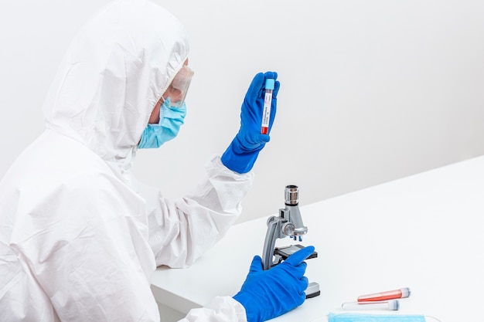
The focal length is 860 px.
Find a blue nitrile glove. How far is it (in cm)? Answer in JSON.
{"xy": [251, 126], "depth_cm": 156.6}
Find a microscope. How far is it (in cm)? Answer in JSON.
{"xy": [284, 230], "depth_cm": 142.8}
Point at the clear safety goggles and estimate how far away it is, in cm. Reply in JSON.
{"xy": [179, 86], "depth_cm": 150.3}
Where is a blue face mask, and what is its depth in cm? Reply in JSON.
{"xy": [163, 127], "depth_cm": 150.0}
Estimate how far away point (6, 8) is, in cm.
204.3
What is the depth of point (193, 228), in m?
1.599
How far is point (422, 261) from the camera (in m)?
1.524
